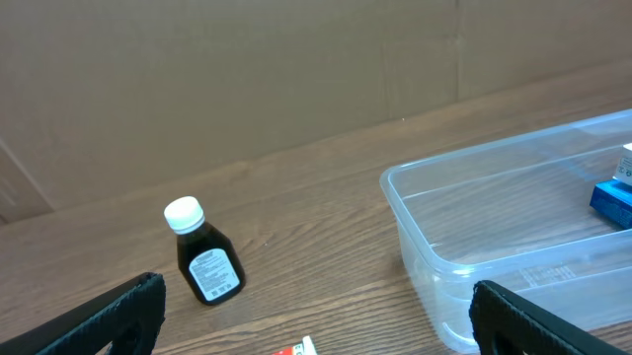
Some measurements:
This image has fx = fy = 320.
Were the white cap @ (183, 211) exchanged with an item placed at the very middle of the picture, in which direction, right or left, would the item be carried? left
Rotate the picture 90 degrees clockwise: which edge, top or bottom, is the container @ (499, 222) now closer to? bottom
